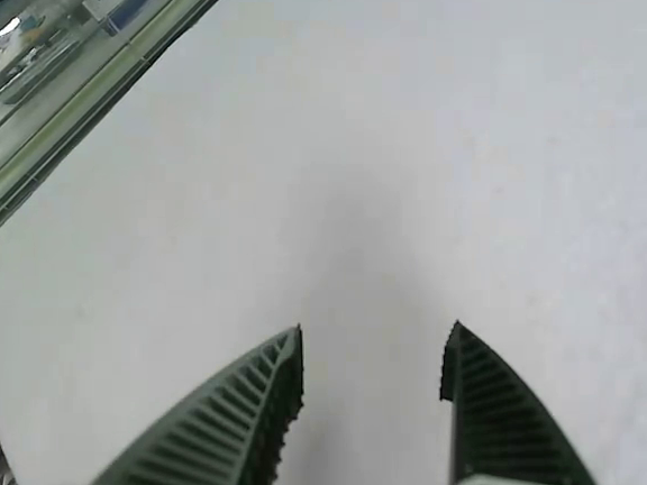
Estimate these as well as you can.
which is nearer, point column 199, row 294 or point column 371, row 300
Point column 371, row 300
Measure point column 96, row 327 to point column 586, row 103, straight line.
About 11.2 inches
Is point column 586, row 103 less than 5 inches away from where the picture was taken? (yes/no)
No
camera to point column 356, row 431 distance pls
About 7.9 inches
